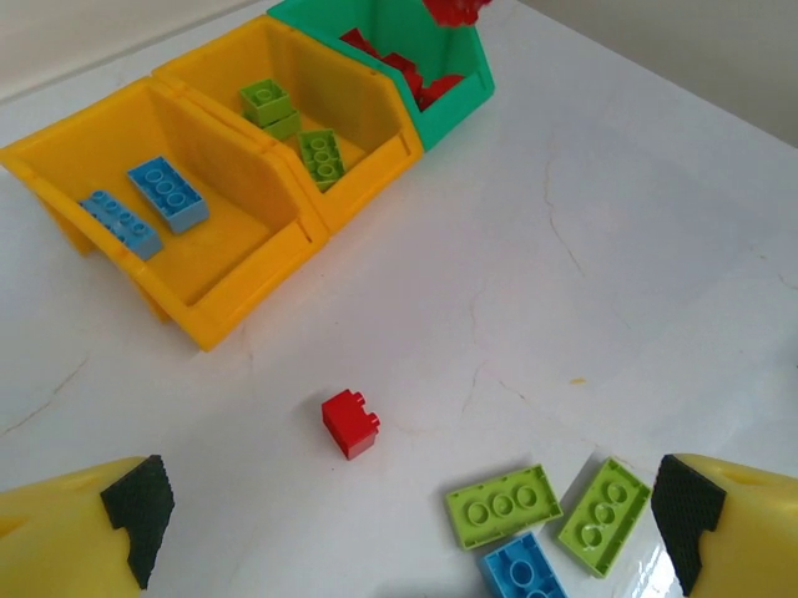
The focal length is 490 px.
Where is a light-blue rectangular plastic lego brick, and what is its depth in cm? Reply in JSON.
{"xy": [140, 237], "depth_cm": 35.4}
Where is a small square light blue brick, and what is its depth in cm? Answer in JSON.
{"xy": [181, 206], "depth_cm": 36.8}
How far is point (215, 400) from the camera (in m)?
0.32
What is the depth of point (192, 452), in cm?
29.9
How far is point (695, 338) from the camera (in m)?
0.38
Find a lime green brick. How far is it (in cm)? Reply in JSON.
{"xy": [503, 505], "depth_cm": 29.2}
